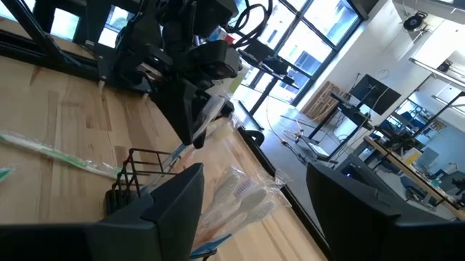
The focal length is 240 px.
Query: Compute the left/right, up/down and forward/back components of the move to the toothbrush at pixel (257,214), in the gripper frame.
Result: 1.0 centimeters right, 10.5 centimeters down and 9.4 centimeters forward
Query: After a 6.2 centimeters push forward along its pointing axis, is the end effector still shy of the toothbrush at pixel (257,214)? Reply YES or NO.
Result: YES
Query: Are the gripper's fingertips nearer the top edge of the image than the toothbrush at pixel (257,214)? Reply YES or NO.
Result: YES
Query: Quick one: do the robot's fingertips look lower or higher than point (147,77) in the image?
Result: lower
